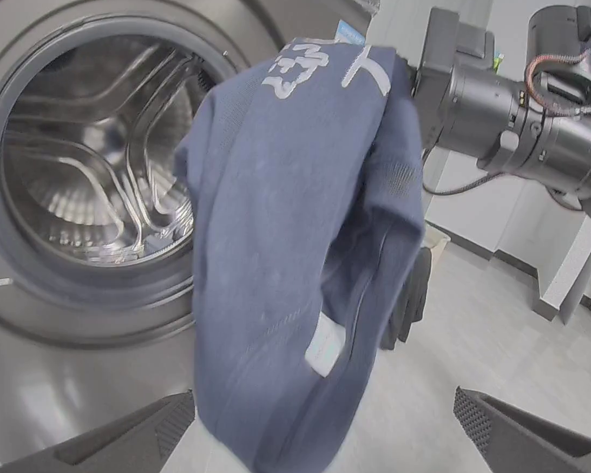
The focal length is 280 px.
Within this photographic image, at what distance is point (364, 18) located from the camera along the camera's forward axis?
357 mm

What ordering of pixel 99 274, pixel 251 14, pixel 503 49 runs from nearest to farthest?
pixel 251 14, pixel 99 274, pixel 503 49

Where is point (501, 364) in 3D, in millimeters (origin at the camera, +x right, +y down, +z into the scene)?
(764, 474, 821)

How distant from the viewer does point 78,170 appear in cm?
45.3

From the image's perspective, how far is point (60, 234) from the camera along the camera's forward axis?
45.6cm

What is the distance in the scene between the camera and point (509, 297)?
145.5 cm

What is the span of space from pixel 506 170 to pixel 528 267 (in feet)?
8.905

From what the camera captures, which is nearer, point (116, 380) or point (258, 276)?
point (258, 276)

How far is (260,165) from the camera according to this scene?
117 mm

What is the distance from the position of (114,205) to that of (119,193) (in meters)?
0.029

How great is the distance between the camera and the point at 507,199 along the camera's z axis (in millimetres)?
1927

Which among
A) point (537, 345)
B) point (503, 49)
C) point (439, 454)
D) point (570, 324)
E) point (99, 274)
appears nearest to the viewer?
point (99, 274)

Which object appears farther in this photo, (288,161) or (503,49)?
(503,49)

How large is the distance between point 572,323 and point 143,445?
231.0 cm

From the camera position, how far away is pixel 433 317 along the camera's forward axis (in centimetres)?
105.2

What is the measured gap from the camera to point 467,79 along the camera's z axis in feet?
0.416

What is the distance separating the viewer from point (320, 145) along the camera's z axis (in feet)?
0.390

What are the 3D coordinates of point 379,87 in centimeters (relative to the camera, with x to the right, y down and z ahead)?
(4.0, -7.4, 12.5)

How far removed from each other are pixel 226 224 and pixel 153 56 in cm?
54.5

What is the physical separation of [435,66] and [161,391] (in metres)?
0.539

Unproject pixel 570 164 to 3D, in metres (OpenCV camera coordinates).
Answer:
(0.161, -0.046, 0.118)

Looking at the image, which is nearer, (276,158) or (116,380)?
(276,158)

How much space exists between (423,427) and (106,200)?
0.877 metres
